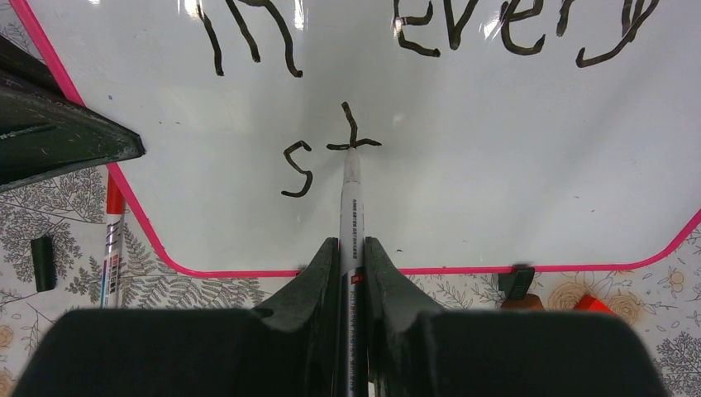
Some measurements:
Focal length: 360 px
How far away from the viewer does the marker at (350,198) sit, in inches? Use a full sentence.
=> The estimated depth of the marker at (350,198) from the camera is 6.1 in.
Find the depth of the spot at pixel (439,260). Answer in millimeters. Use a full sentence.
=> The spot at pixel (439,260) sits 254 mm from the camera.
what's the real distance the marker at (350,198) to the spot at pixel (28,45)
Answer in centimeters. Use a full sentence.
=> Measured in 3D, the distance from the marker at (350,198) to the spot at pixel (28,45) is 31.9 cm.
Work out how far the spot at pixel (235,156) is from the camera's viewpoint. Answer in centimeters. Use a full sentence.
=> In this image, the depth of the spot at pixel (235,156) is roughly 19.4 cm.
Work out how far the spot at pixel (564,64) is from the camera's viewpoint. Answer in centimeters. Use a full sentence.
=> The camera is separated from the spot at pixel (564,64) by 15.8 cm.
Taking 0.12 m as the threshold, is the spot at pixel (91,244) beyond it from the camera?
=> Yes.
